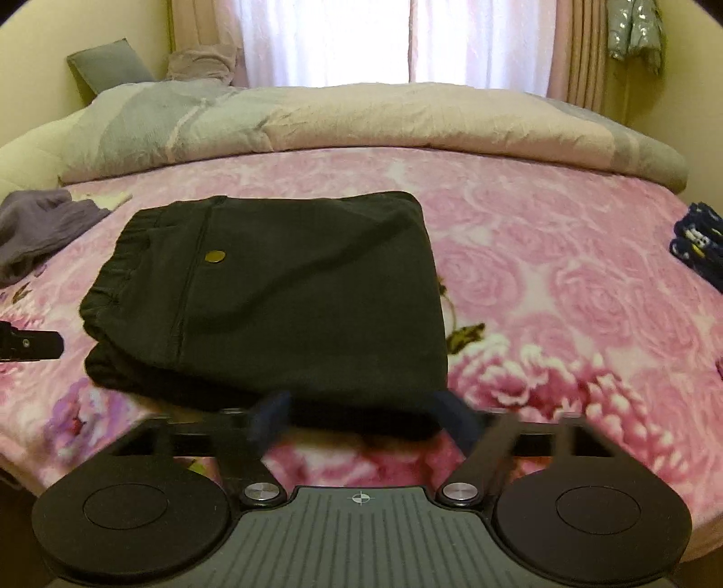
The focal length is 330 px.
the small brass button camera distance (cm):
22.5
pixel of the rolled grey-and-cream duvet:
x=361, y=121
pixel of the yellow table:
Can't see any yellow table
